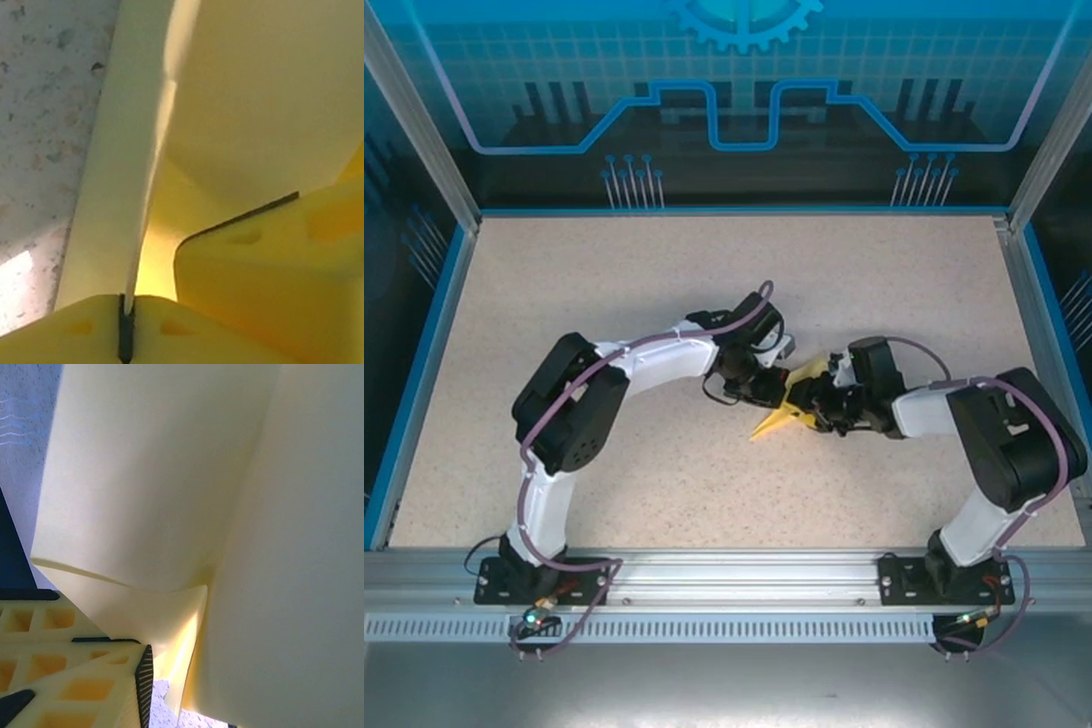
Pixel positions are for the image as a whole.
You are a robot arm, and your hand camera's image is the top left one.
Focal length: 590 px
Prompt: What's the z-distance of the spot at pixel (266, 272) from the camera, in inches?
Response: 3.0 in

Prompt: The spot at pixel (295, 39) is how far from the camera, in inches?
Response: 4.6 in

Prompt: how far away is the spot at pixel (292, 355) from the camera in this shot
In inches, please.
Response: 3.0 in

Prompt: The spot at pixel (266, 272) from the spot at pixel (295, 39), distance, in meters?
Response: 0.058 m

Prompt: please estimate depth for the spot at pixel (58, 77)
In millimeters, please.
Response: 102 mm

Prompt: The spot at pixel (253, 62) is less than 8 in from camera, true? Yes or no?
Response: Yes

